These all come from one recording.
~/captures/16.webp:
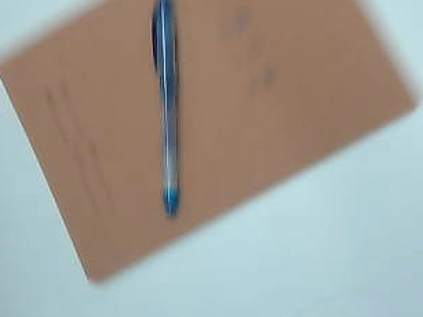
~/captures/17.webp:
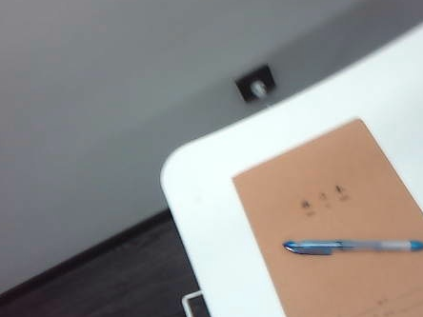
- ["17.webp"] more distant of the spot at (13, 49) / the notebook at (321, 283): spot at (13, 49)
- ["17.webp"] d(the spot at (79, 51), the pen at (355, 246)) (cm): 60.7
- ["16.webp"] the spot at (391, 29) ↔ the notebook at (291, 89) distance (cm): 7.7
